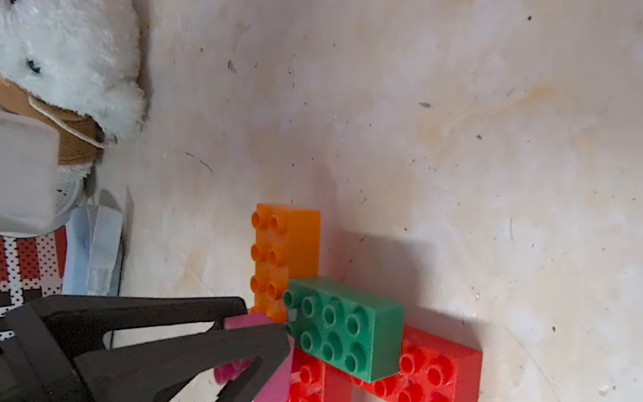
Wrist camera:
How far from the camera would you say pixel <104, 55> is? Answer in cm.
Estimated at 45.3 cm.
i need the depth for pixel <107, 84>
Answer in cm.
46.5 cm.
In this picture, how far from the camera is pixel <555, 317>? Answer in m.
0.177 m from the camera.
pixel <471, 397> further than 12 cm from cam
Yes
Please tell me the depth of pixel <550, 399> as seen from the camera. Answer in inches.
I'd say 7.0 in.
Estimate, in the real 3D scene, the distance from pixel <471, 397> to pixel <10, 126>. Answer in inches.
I'd say 7.2 in.
